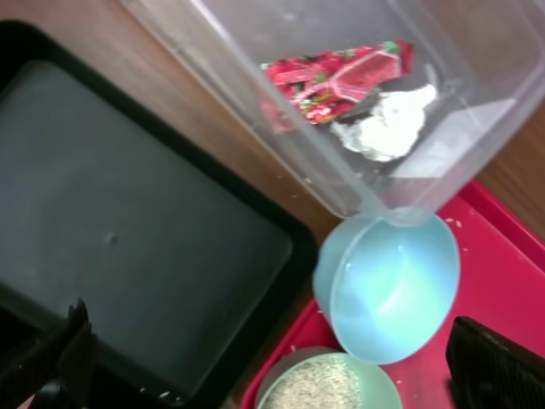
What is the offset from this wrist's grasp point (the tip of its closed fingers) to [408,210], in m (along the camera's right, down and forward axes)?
(0.084, -0.030, 0.131)

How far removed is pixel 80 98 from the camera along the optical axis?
0.276m

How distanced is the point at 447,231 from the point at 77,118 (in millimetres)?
292

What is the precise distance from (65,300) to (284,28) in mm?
277

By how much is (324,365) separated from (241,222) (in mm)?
137

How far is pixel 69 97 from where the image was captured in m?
0.274

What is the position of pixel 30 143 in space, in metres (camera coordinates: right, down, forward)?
(-0.179, -0.045, 0.269)

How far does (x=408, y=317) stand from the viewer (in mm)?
305

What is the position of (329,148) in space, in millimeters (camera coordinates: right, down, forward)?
(32, -31, 206)

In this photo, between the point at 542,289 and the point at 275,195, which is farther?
the point at 542,289

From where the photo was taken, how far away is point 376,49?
0.970ft

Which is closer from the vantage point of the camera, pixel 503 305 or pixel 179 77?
pixel 179 77

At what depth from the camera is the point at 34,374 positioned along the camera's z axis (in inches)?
2.85

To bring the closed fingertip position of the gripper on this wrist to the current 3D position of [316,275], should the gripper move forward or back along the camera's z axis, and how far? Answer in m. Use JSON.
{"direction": "forward", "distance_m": 0.179}

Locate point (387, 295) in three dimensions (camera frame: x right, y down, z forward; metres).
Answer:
(0.101, 0.080, 0.323)

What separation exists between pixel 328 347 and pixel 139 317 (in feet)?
0.516

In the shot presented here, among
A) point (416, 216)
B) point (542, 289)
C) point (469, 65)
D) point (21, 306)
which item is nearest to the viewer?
point (416, 216)

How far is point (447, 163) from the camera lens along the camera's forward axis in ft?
0.790

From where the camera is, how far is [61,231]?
273mm

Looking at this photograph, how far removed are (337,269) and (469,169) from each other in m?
0.104

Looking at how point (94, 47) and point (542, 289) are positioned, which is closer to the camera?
point (94, 47)

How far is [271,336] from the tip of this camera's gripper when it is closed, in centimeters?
20.8

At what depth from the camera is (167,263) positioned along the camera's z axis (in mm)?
289

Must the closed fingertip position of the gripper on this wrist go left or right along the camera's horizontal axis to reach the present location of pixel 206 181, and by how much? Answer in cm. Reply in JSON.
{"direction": "left", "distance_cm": 5.2}

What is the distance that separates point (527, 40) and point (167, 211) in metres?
0.292

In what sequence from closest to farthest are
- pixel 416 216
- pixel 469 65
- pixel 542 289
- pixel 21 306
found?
pixel 416 216
pixel 21 306
pixel 469 65
pixel 542 289

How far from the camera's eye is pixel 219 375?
29.1cm
